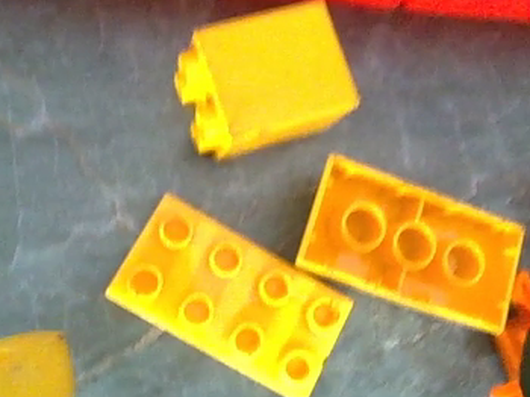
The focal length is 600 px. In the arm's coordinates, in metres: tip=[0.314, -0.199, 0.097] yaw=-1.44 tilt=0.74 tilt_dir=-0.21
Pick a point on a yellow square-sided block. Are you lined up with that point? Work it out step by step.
Yellow square-sided block: at (191, 278)
Spot straight below the gripper: (216, 327)
Offset right in the image ≈ -0.007 m
Offset up in the image ≈ 0.014 m
Image right, in the arm's axes = (cos(yaw), sin(yaw)) = (cos(-1.44), sin(-1.44)) = (0.130, -0.991)
Image up, in the arm's axes = (-sin(yaw), cos(yaw)) = (0.991, 0.130)
Move = offset right × image right + offset up × image up = -0.007 × (0.130, -0.991) + 0.014 × (0.991, 0.130) = (0.013, 0.009) m
Goal = tip + move = (0.314, -0.199) + (0.013, 0.009) = (0.327, -0.190) m
Length of the move = √(0.013² + 0.009²) = 0.016 m
Lined up (within 0.02 m)? 0.016 < 0.02, so yes
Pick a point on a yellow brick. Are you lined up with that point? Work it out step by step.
Yellow brick: at (389, 237)
Spot straight below the gripper: (216, 327)
Offset right in the image ≈ 0.047 m
Offset up in the image ≈ 0.024 m
Image right, in the arm's axes = (cos(yaw), sin(yaw)) = (cos(-1.44), sin(-1.44)) = (0.130, -0.991)
Image up, in the arm's axes = (-sin(yaw), cos(yaw)) = (0.991, 0.130)
Move = offset right × image right + offset up × image up = 0.047 × (0.130, -0.991) + 0.024 × (0.991, 0.130) = (0.030, -0.043) m
Goal = tip + move = (0.314, -0.199) + (0.030, -0.043) = (0.344, -0.242) m
Length of the move = √(0.030² + (-0.043)²) = 0.052 m
Lined up (within 0.02 m)? 0.052 ≥ 0.02, so no
